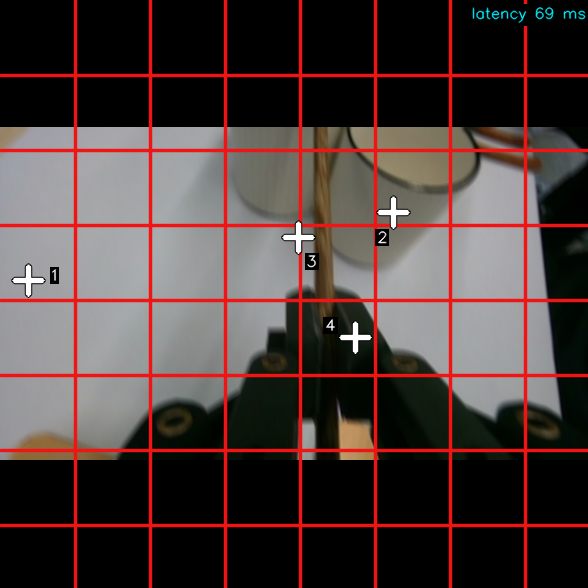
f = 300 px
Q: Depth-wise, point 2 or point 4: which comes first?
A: Point 4
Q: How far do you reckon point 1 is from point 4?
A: Approximately 25.6 cm
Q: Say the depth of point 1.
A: Approximately 22.0 cm
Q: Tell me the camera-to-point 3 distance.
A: Approximately 26.4 cm
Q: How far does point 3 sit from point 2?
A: Approximately 9.3 cm
